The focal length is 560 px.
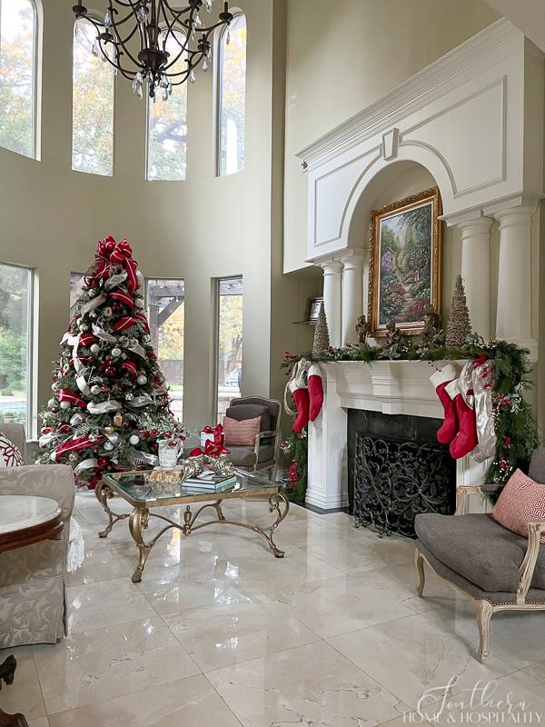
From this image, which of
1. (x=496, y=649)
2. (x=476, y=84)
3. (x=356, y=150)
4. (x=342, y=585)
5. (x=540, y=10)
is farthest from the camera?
(x=356, y=150)

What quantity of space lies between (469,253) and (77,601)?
138 inches

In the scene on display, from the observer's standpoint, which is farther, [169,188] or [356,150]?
[169,188]

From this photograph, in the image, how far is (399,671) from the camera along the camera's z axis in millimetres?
2461

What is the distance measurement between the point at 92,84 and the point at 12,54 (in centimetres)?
100

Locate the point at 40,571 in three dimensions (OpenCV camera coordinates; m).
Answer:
(-1.12, 1.00, 2.71)

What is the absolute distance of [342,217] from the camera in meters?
5.44

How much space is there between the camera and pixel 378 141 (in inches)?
197

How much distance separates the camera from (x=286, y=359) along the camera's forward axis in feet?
18.7

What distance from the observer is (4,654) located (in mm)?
2596

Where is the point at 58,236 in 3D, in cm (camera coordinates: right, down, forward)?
(-265, -157, 695)

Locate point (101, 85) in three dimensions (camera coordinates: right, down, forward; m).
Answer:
(-2.26, -3.66, 7.40)

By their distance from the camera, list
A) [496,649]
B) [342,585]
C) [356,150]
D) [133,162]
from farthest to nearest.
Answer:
1. [133,162]
2. [356,150]
3. [342,585]
4. [496,649]

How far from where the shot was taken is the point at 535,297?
3838mm

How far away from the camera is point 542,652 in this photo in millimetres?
2635

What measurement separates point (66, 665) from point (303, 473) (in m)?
3.35

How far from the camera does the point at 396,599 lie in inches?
127

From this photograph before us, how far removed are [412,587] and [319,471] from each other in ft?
6.60

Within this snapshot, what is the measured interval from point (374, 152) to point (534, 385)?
2.55 metres

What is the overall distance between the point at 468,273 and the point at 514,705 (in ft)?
9.35

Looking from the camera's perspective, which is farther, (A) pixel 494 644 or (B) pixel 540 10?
(A) pixel 494 644

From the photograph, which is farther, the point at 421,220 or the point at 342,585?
the point at 421,220

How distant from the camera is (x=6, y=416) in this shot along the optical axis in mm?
6410
